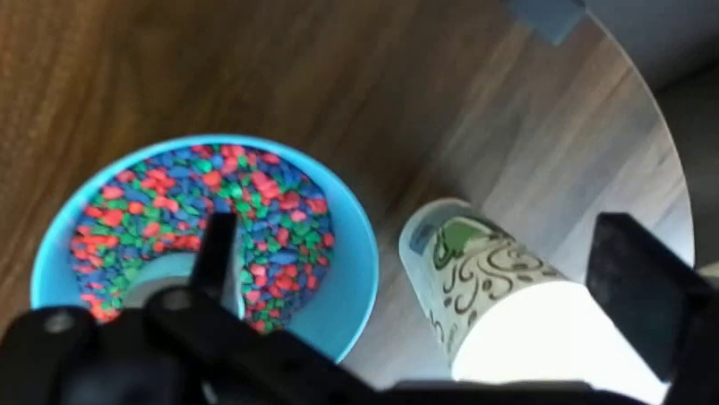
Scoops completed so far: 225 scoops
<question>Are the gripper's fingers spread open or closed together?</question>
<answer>Open</answer>
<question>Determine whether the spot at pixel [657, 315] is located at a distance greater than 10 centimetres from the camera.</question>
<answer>yes</answer>
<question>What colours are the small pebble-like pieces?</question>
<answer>Red, blue and green</answer>
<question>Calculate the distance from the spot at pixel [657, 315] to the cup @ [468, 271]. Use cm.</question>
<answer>23 centimetres</answer>
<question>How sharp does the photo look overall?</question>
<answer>Soft and slightly blurry</answer>
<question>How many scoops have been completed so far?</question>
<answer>So far, 225 scoops have been completed.</answer>
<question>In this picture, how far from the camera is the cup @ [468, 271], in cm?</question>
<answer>37 centimetres</answer>
